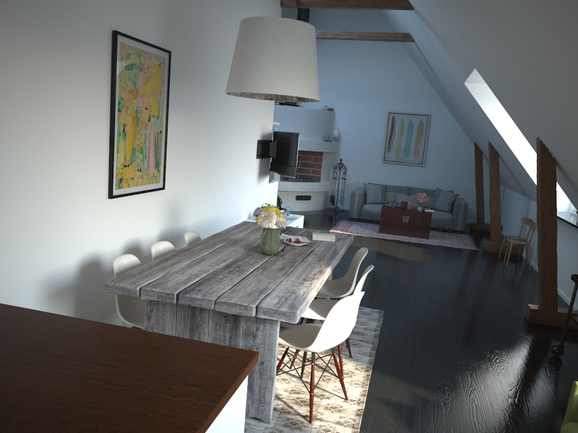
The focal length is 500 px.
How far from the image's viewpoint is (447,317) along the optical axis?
5.05 metres

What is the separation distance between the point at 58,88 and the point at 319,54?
9577 millimetres

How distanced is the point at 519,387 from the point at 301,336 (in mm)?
1725

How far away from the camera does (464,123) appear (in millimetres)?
10072

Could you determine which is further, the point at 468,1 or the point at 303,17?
the point at 303,17

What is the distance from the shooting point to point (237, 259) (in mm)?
3591

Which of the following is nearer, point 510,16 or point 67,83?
point 67,83

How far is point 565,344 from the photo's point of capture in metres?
4.58

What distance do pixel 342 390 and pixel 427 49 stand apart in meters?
6.43

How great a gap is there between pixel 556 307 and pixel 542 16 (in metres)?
3.23

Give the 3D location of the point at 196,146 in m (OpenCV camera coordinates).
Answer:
(-0.93, -0.70, 5.02)

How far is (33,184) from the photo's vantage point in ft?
9.59

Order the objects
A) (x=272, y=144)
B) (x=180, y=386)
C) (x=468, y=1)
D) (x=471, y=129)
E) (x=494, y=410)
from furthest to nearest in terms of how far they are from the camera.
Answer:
(x=471, y=129) > (x=272, y=144) > (x=468, y=1) > (x=494, y=410) > (x=180, y=386)

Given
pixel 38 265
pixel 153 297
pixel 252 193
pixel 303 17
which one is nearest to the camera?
pixel 153 297

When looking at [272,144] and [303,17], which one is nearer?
[272,144]

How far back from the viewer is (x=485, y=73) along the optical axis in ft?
17.1

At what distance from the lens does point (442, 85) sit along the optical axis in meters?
9.34

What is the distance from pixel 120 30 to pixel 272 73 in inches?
46.2

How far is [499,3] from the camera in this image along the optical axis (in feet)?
11.2

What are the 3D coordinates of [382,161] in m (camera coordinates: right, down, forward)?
(2.21, -1.30, 11.79)

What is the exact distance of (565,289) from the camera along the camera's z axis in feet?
19.8

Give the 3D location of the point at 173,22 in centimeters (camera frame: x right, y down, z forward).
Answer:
(-99, -166, 427)

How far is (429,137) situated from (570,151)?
7476 mm
